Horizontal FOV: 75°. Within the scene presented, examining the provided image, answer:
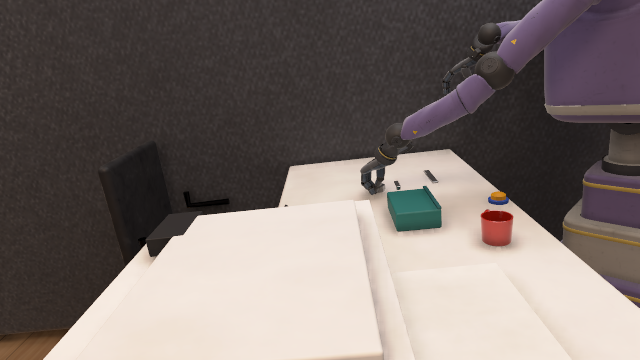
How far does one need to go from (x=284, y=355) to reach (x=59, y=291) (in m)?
1.97

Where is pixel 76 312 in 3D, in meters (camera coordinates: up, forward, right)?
(-0.614, 1.942, -1.129)

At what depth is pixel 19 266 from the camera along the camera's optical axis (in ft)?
6.14

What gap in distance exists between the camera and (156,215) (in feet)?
5.18

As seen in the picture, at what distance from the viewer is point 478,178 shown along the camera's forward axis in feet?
4.33

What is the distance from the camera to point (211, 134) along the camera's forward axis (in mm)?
1676

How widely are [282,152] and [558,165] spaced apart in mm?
1121

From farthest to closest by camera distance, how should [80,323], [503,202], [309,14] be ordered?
[309,14], [503,202], [80,323]

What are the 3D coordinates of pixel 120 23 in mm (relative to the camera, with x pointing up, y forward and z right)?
(579, 1550, -739)

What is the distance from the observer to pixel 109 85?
1.62m

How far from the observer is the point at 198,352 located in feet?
1.22

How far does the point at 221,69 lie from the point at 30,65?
731 millimetres

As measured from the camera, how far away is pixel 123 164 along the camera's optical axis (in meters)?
1.38

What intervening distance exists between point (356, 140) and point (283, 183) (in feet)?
1.15

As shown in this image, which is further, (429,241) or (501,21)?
(501,21)

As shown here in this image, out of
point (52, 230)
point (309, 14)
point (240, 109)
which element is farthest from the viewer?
point (52, 230)

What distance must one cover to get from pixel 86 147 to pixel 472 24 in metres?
1.58

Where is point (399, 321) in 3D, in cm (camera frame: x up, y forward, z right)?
(-14.5, 42.8, 8.1)

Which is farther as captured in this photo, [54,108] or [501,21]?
[54,108]

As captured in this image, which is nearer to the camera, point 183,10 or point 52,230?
point 183,10

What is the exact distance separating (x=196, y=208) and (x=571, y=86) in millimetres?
1409

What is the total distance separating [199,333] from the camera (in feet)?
1.30

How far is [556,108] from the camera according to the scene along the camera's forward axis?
1.10m
